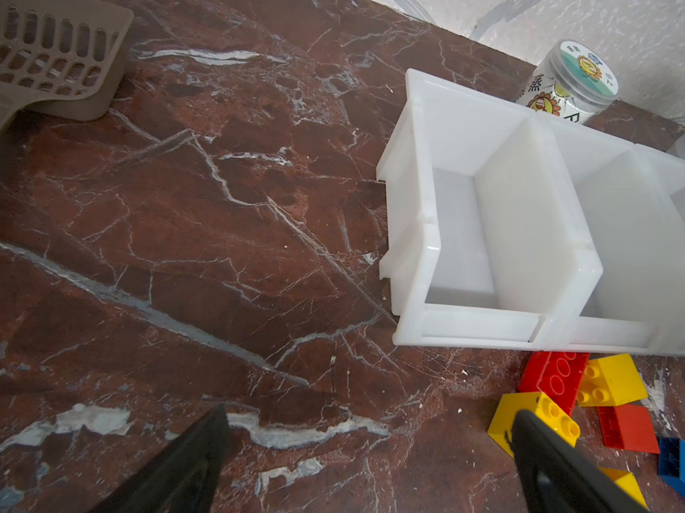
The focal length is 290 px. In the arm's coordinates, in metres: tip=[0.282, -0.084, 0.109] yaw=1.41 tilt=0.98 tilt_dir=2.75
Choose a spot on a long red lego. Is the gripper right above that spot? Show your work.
Long red lego: pixel (554, 371)
Spot straight below the gripper: (315, 424)
Error right in the image ≈ 0.176 m
Error up in the image ≈ 0.033 m
Image right, in the arm's axes = (cos(yaw), sin(yaw)) = (cos(1.41), sin(1.41)) = (0.160, 0.987)
Image up, in the arm's axes = (-sin(yaw), cos(yaw)) = (-0.987, 0.160)
Move = error right × image right + error up × image up = 0.176 × (0.160, 0.987) + 0.033 × (-0.987, 0.160) = (-0.004, 0.179) m
Target = tip + move = (0.282, -0.084) + (-0.004, 0.179) = (0.278, 0.095) m
Length of the move = √((-0.004)² + 0.179²) = 0.179 m
Lined up (within 0.02 m)? 0.179 ≥ 0.02, so no
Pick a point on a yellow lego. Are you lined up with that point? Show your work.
Yellow lego: pixel (612, 383)
Spot straight below the gripper: (315, 424)
Error right in the image ≈ 0.219 m
Error up in the image ≈ 0.024 m
Image right, in the arm's axes = (cos(yaw), sin(yaw)) = (cos(1.41), sin(1.41)) = (0.160, 0.987)
Image up, in the arm's axes = (-sin(yaw), cos(yaw)) = (-0.987, 0.160)
Move = error right × image right + error up × image up = 0.219 × (0.160, 0.987) + 0.024 × (-0.987, 0.160) = (0.011, 0.220) m
Target = tip + move = (0.282, -0.084) + (0.011, 0.220) = (0.293, 0.136) m
Length of the move = √(0.011² + 0.220²) = 0.220 m
Lined up (within 0.02 m)? 0.220 ≥ 0.02, so no
